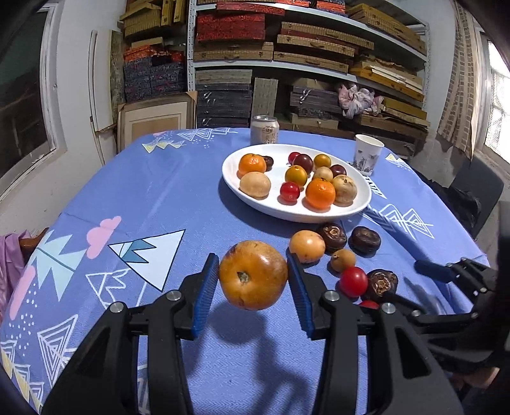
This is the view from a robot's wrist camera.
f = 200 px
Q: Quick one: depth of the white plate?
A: About 416 millimetres.
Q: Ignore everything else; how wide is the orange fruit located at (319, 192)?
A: About 44 millimetres.
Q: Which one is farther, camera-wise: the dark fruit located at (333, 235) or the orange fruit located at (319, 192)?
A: The orange fruit.
